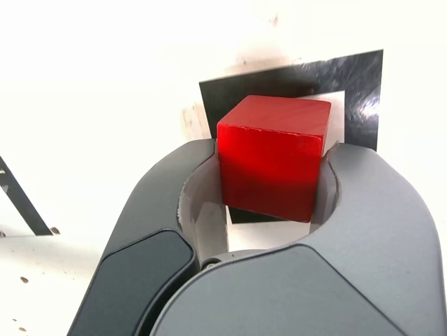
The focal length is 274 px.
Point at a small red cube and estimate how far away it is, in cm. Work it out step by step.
Location: (272, 156)
Endpoints: (218, 146), (320, 162)
Apparent size = √((320 - 218)² + (162 - 146)²) = 103 px
Actual size ≈ 4.0 cm
Distance from the camera = focal length × actual size / apparent size = 274 × 4.0 / 103 = 10.6 cm
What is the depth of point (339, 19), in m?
0.133
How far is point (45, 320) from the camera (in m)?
0.335
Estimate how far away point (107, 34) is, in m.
0.154
